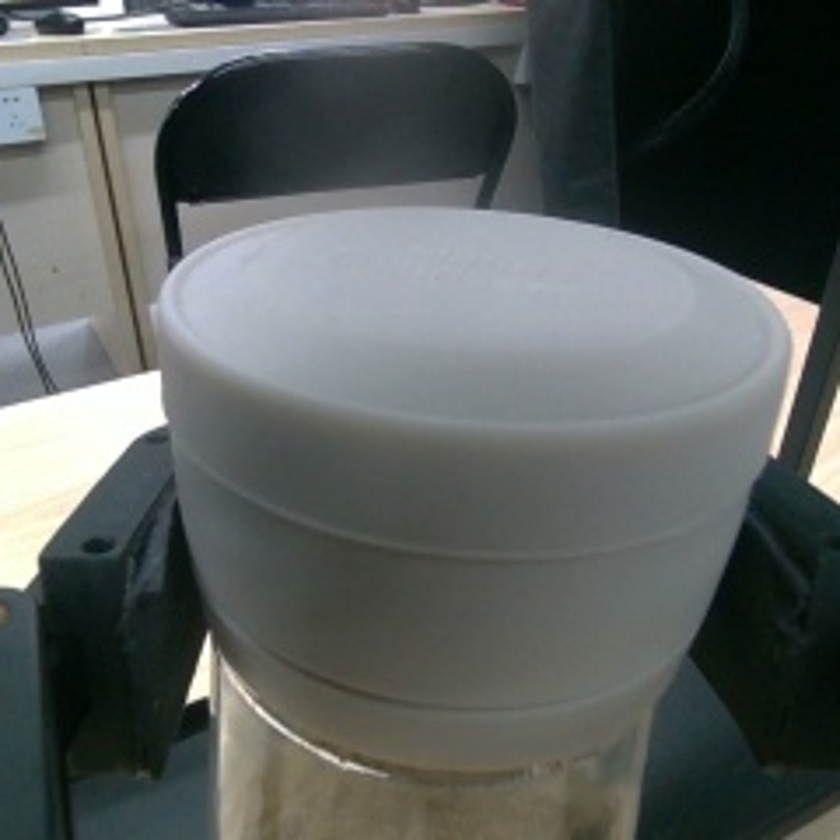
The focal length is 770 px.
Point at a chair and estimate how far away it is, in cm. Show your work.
Position in the image: (337, 120)
Edge pixels: (154, 170), (513, 106)
Size in the image = sqrt((513 - 154)^2 + (170 - 106)^2) = 365 px
Real size: about 46.8 cm
Depth = focal length * real size / size in the image = 770 * 46.8 / 365 = 98.7 cm
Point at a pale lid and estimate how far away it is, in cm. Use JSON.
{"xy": [470, 456], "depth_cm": 5.1}
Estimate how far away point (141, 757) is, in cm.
7.3
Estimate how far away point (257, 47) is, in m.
1.453
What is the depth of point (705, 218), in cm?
147.8
